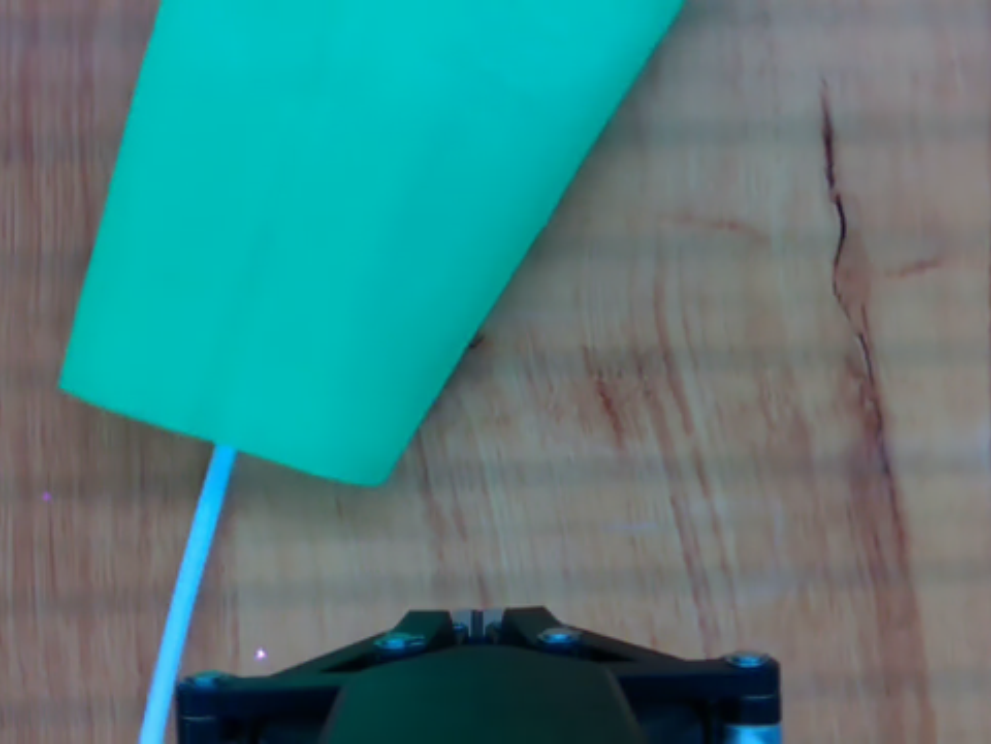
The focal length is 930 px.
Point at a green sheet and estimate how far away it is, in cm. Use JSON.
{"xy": [360, 135], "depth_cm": 30.7}
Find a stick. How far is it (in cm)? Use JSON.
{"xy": [221, 457], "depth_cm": 33.1}
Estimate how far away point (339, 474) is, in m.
0.312
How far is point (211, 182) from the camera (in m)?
0.308
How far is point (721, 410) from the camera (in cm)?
33.6
